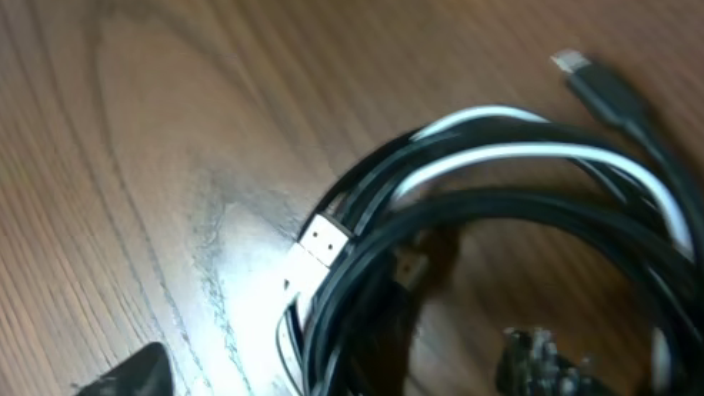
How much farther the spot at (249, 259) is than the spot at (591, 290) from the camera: 3.2 cm.
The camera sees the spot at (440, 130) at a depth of 15.3 cm.
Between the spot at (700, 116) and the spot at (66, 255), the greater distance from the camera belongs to the spot at (66, 255).
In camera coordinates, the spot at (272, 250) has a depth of 17.8 cm.
